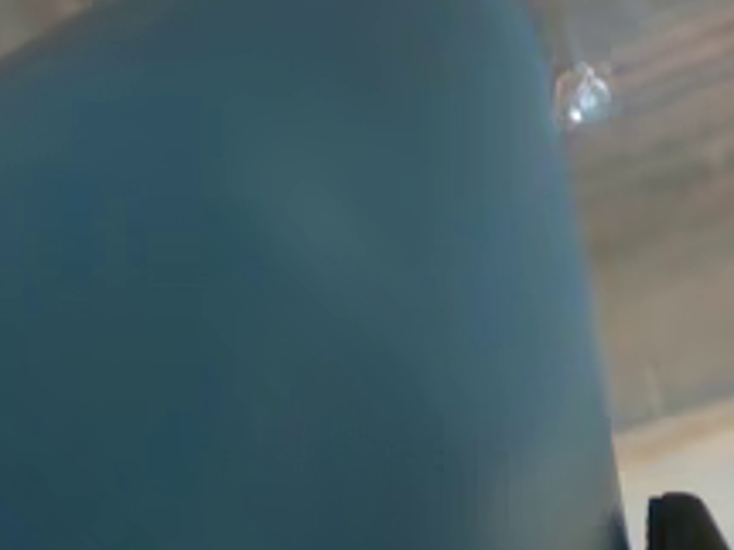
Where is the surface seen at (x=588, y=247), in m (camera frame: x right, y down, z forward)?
(0.045, -0.005, 0.225)

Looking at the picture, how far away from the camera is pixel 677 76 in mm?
203

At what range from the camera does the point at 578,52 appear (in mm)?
205

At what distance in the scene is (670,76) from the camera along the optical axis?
204mm

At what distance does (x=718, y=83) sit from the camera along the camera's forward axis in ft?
0.663

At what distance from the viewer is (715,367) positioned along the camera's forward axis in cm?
23.3

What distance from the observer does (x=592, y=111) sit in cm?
21.1

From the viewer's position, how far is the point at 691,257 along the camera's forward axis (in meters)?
0.221

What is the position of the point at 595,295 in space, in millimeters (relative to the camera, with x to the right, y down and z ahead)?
(48, 5, 230)

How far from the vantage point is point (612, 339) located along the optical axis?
0.235 metres

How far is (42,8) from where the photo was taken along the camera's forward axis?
22.4 cm
